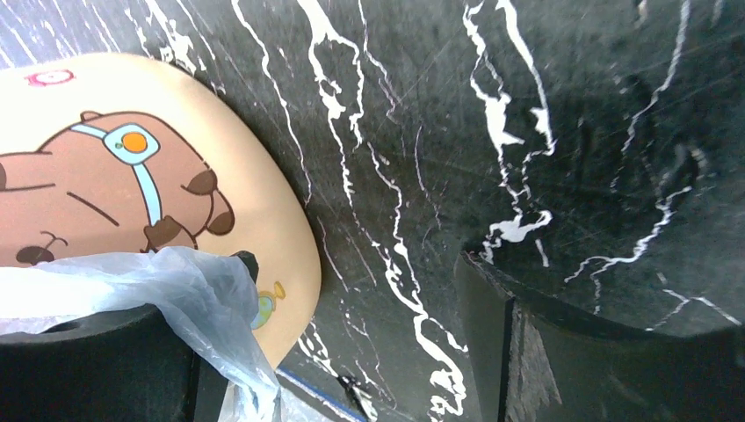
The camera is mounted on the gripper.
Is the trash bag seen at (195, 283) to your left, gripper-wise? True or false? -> true
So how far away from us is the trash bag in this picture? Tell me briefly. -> Somewhere near 0.105 metres.
